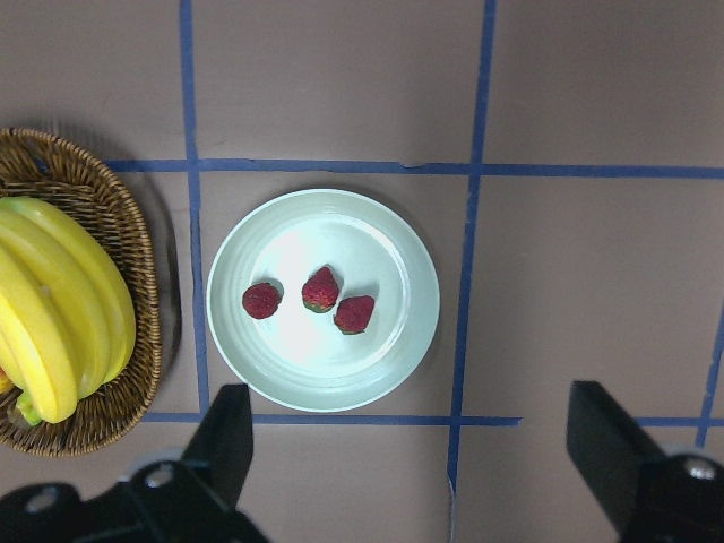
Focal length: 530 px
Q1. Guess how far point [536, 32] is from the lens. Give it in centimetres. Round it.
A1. ~42 centimetres

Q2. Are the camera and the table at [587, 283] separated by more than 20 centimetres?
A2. Yes

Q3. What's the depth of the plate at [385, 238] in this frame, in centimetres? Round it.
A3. ~45 centimetres

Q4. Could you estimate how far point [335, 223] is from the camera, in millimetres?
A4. ~446 millimetres

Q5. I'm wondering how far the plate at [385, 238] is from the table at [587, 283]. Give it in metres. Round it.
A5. ~0.19 metres

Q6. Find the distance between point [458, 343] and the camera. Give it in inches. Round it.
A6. ~19 inches

